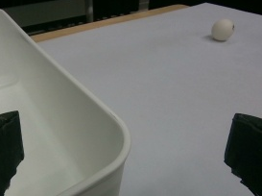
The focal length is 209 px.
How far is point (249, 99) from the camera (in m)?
0.273
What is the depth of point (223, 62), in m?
0.348
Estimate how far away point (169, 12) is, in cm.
56.0
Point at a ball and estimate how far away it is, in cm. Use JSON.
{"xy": [222, 29], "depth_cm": 39.8}
